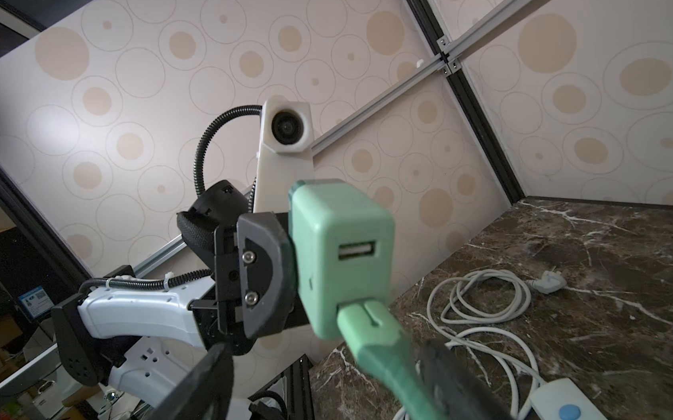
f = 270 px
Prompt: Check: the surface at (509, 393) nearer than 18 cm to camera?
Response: nope

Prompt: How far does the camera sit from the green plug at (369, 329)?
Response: 7.4 cm

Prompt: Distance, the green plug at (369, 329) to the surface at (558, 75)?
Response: 68.4 cm

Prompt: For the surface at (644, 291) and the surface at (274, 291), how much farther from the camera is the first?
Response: 27.3 cm

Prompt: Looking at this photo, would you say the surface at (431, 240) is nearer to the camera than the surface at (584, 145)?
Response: nope

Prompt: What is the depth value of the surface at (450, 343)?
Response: 48.2 cm

